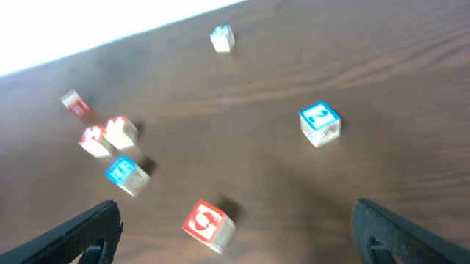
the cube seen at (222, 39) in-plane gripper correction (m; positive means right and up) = [-0.020, +0.045]
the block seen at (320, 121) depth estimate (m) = 0.238
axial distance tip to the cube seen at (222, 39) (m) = 0.372
